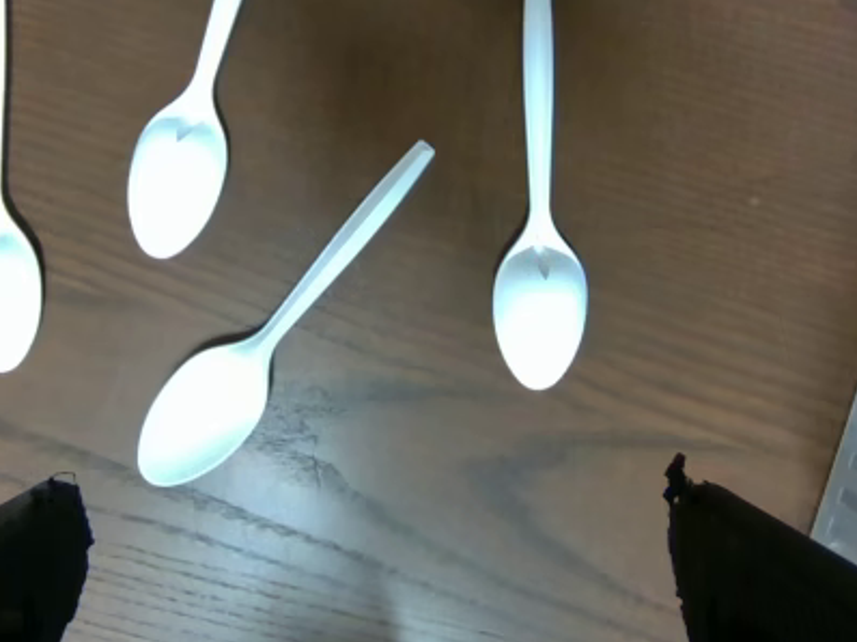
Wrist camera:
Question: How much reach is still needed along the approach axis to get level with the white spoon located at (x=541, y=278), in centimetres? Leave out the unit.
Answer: 17.9

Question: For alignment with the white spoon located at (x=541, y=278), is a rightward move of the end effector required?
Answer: Yep

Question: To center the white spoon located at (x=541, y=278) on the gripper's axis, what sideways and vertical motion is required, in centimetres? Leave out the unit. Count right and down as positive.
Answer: (6.9, 5.3)

